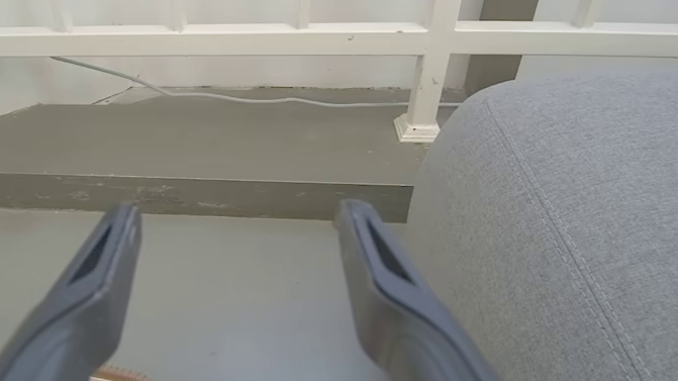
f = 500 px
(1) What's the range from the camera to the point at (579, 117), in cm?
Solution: Roughly 40.1 cm from the viewpoint.
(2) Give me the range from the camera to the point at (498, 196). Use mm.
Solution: Its depth is about 382 mm.
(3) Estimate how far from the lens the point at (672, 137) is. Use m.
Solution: The point at (672, 137) sits about 0.366 m away.
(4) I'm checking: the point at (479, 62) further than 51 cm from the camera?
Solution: Yes
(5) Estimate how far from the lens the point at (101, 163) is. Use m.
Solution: Roughly 0.747 m from the viewpoint.
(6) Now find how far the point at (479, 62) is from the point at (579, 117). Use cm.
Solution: Somewhere around 59.7 cm.
